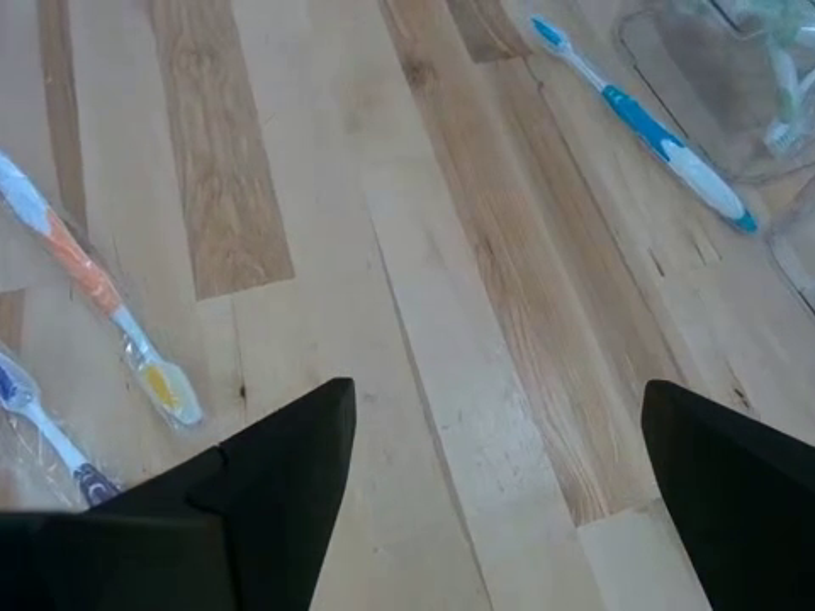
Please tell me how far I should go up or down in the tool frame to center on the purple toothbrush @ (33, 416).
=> 2.5 inches down
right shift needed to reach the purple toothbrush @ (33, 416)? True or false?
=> false
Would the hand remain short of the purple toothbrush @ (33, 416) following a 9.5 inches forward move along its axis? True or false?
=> false
